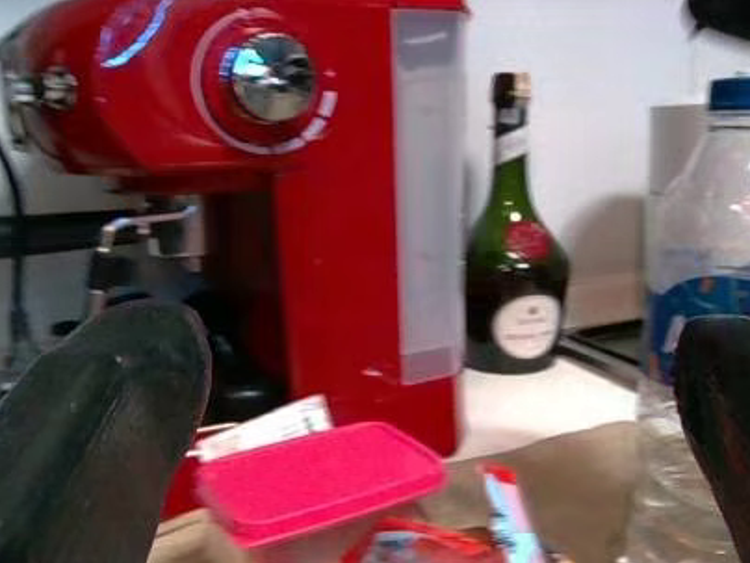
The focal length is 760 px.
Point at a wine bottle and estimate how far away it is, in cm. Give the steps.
Position in the image: (518, 268)
Opposite edges: (517, 75), (517, 374)
Size in the image = 374 - 75 = 299 px
Real size ≈ 23.2 cm
Distance = focal length × real size / size in the image = 760 × 23.2 / 299 = 59.0 cm
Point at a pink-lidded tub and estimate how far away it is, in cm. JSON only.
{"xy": [322, 485], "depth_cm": 28.4}
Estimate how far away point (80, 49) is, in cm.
35.9
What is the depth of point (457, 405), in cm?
45.6
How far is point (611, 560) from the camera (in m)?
0.33
